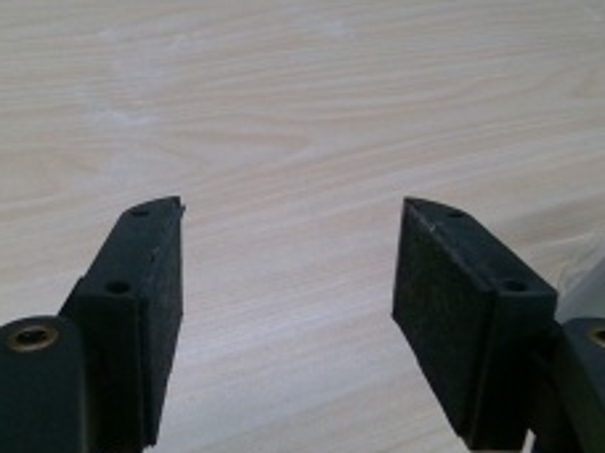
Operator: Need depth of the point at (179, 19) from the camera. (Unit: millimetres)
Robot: I'd say 353 millimetres.
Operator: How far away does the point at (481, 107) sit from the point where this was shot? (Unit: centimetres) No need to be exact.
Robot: Estimated at 36 centimetres.
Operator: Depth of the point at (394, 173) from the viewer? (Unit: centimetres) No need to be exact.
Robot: Approximately 30 centimetres.
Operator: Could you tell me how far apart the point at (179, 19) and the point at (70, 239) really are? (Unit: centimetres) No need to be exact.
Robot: It comes to 19 centimetres.
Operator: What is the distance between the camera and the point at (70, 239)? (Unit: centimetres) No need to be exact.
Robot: Close to 22 centimetres.
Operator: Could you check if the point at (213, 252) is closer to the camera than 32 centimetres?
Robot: yes
